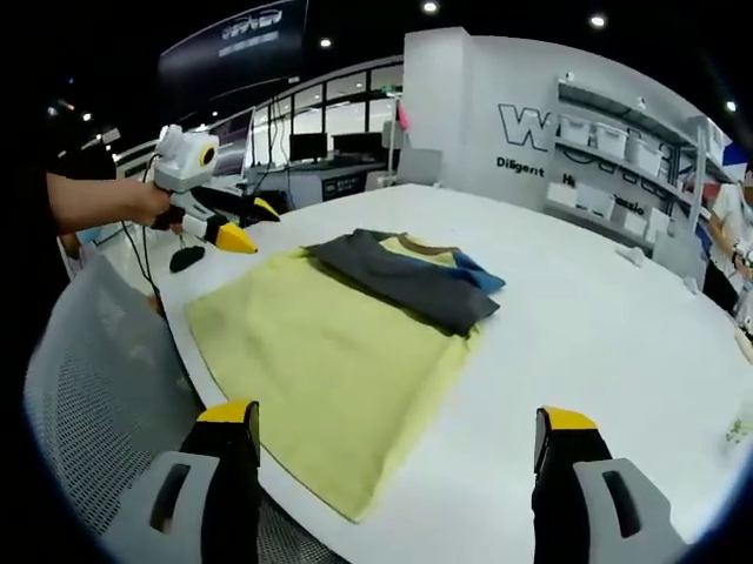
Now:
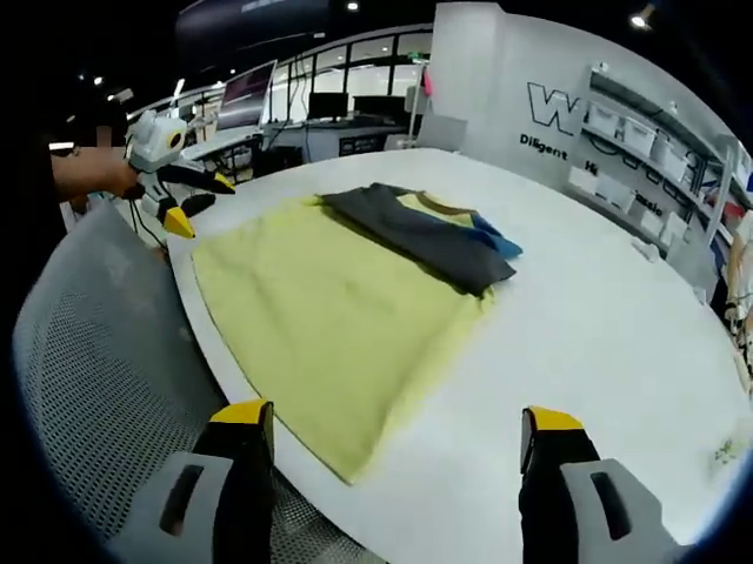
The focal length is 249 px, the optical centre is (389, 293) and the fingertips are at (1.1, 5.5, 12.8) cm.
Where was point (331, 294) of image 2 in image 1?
[321, 346]
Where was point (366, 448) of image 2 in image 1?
[368, 490]
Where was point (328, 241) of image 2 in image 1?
[316, 293]
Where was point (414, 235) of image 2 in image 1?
[398, 281]
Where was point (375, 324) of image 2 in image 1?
[366, 373]
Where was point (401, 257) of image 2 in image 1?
[387, 305]
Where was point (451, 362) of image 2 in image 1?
[442, 401]
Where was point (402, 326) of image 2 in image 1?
[392, 371]
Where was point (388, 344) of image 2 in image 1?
[380, 391]
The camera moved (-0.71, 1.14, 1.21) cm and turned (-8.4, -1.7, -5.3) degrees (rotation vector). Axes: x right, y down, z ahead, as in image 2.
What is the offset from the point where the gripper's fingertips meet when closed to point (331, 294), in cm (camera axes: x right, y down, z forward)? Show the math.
Same point in image 1: (321, 346)
Lens distortion: small
Corrected for the turn = (321, 346) rotated by (8.4, 1.7, 5.3) degrees = (327, 303)
Disparity in y = 303 - 294 = 9 px, too small to triangulate
Estimated depth ≈ 24.5 cm
Right of the camera ≈ -5.9 cm
Down from the camera ≈ 0.1 cm
From the fingertips = (right, down, depth) - fingertips = (-5.9, 0.1, 24.5) - (1.1, 5.5, 12.8) = (-7.0, -5.4, 11.7) cm
Between the fingers? no
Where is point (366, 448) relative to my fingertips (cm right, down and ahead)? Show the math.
Same point in image 1: (368, 490)
Lens distortion: too large to triangulate
Estimated depth ≈ 13.8 cm
Right of the camera ≈ -1.5 cm
Down from the camera ≈ 10.0 cm
From the fingertips = (right, down, depth) - fingertips = (-1.5, 10.0, 13.8) - (1.1, 5.5, 12.8) = (-2.6, 4.5, 1.0) cm
Between the fingers? no
